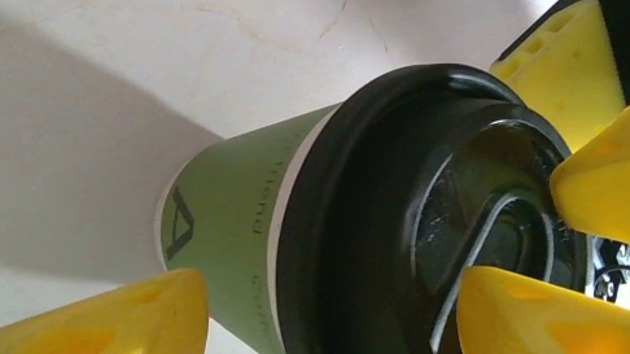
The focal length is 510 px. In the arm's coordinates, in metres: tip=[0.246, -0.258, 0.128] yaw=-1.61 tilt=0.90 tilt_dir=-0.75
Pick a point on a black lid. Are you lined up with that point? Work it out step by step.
Black lid: pixel (421, 183)
Spot straight below the gripper: (332, 294)
Gap right in the picture ≈ 0.008 m
Gap up in the picture ≈ 0.019 m
Picture right, in the arm's axes = (cos(yaw), sin(yaw)) = (cos(-1.61), sin(-1.61)) = (-0.039, -0.999)
Picture up, in the arm's axes = (-sin(yaw), cos(yaw)) = (0.999, -0.039)
Move = gap right × picture right + gap up × picture up = 0.008 × (-0.039, -0.999) + 0.019 × (0.999, -0.039) = (0.019, -0.009) m
Target = tip + move = (0.246, -0.258) + (0.019, -0.009) = (0.265, -0.267) m
Distance to move = √(0.019² + (-0.009)²) = 0.021 m
Lined up (within 0.02 m)? 0.021 ≥ 0.02, so no
